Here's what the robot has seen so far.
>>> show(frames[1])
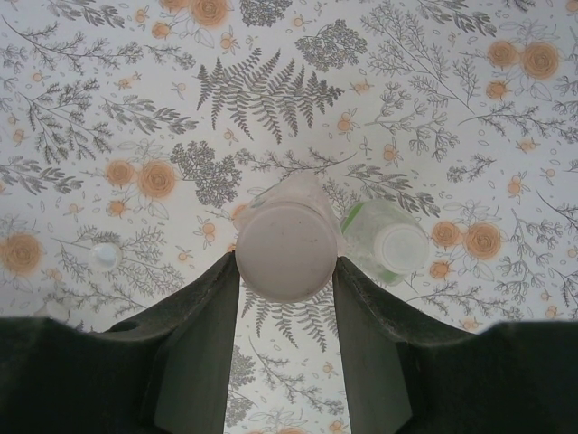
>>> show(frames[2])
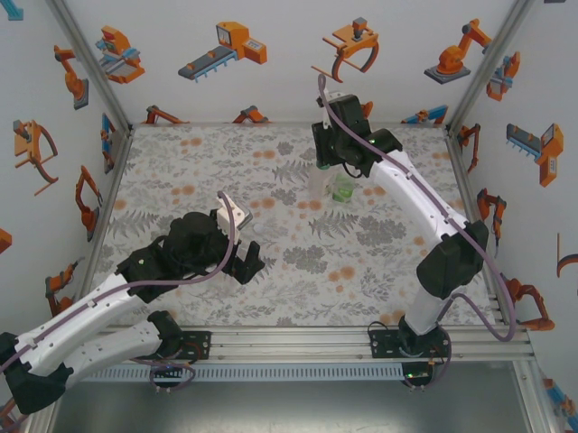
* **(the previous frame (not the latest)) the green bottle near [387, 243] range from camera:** 22.4 centimeters
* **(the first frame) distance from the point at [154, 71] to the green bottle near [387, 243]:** 31.7 centimeters
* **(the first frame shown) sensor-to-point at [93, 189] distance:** 38.8 centimeters
